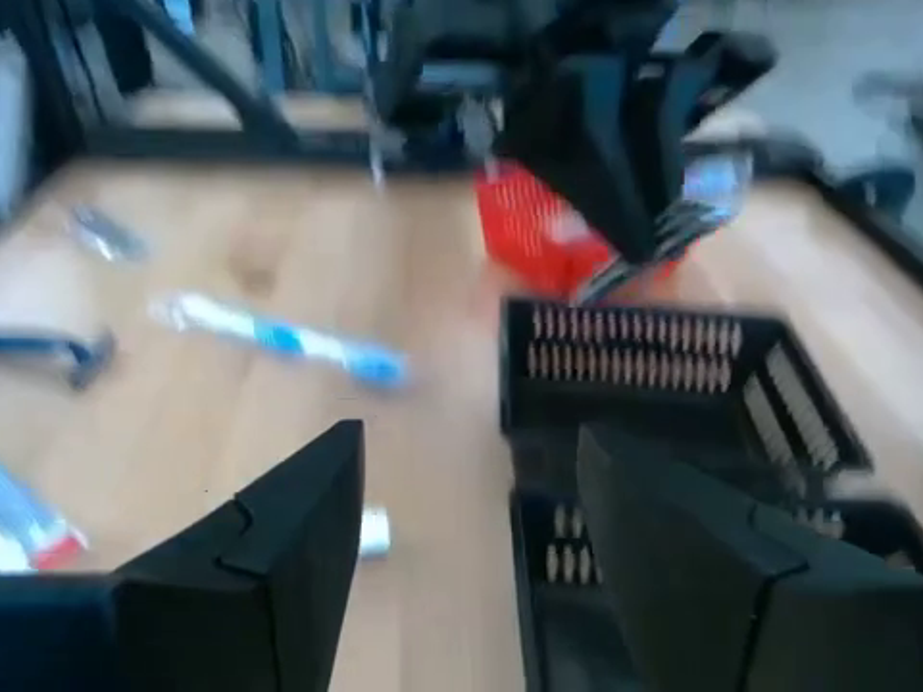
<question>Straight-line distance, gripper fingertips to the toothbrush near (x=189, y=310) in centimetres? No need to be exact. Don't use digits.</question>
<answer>thirty-five centimetres</answer>
